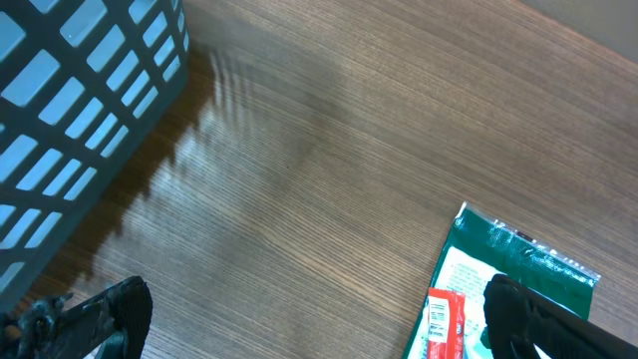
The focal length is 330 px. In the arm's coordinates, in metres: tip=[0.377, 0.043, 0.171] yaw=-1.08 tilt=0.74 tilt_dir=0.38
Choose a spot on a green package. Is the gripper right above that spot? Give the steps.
Green package: pixel (488, 249)
Spot straight below the gripper: (295, 280)
Gap right in the image ≈ 0.175 m
Gap up in the image ≈ 0.028 m
Image right, in the arm's axes = (cos(yaw), sin(yaw)) = (cos(-1.08), sin(-1.08)) = (0.471, -0.882)
Image up, in the arm's axes = (-sin(yaw), cos(yaw)) = (0.882, 0.471)
Move = gap right × image right + gap up × image up = 0.175 × (0.471, -0.882) + 0.028 × (0.882, 0.471) = (0.107, -0.141) m
New position = tip + move = (0.377, 0.043) + (0.107, -0.141) = (0.484, -0.098) m
Length of the move = √(0.107² + (-0.141)²) = 0.177 m
Lined up (within 0.02 m)? 0.177 ≥ 0.02, so no
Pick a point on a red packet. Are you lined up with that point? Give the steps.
Red packet: pixel (446, 302)
Spot straight below the gripper: (295, 280)
Gap right in the image ≈ 0.130 m
Gap up in the image ≈ -0.017 m
Image right, in the arm's axes = (cos(yaw), sin(yaw)) = (cos(-1.08), sin(-1.08)) = (0.471, -0.882)
Image up, in the arm's axes = (-sin(yaw), cos(yaw)) = (0.882, 0.471)
Move = gap right × image right + gap up × image up = 0.130 × (0.471, -0.882) + (-0.017) × (0.882, 0.471) = (0.046, -0.123) m
New position = tip + move = (0.377, 0.043) + (0.046, -0.123) = (0.423, -0.080) m
Length of the move = √(0.046² + (-0.123)²) = 0.131 m
Lined up (within 0.02 m)? 0.131 ≥ 0.02, so no
